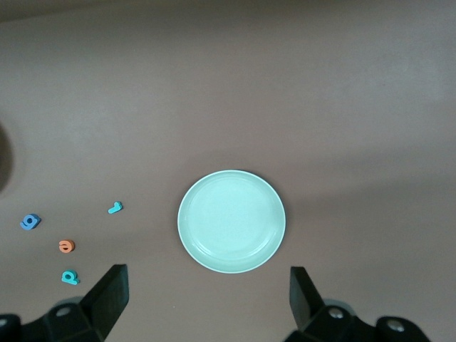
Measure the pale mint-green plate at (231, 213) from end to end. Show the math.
Actual size ~ 19.8 cm
Opposite edges: (178, 221), (285, 221)
Size in pixels = 285 - 178 = 107 px
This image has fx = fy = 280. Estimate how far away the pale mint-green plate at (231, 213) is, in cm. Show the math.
Depth = focal length * actual size / size in pixels = 280 * 19.8 / 107 = 51.8 cm
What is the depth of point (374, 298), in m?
0.55
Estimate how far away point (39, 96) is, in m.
0.50
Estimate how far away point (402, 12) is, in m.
0.47
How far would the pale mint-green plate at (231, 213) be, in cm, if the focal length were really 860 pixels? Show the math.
Depth = focal length * actual size / size in pixels = 860 * 19.8 / 107 = 159.1 cm
